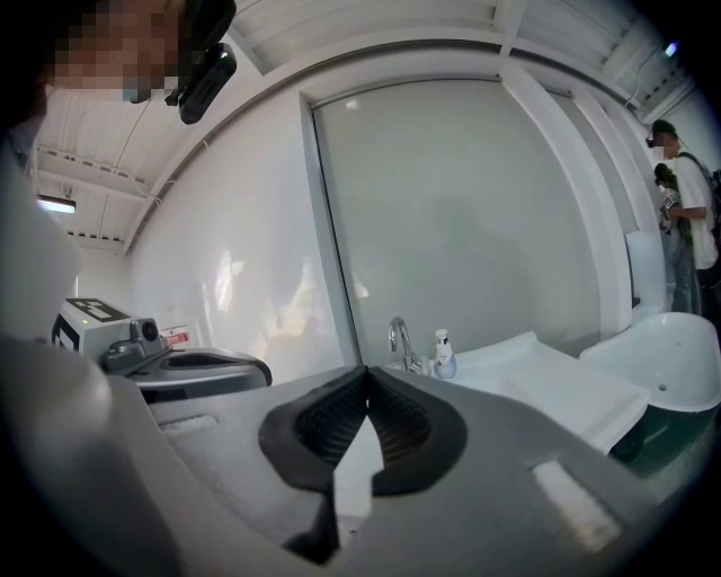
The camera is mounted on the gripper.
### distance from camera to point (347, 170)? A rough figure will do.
approx. 859 millimetres

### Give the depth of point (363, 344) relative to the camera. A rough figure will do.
approx. 832 millimetres

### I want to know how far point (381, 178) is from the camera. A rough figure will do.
approx. 818 millimetres

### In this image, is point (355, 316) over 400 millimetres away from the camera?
yes

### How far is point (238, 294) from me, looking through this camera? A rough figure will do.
approx. 820 millimetres

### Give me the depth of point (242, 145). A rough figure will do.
approx. 858 millimetres

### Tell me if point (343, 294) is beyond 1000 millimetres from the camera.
no

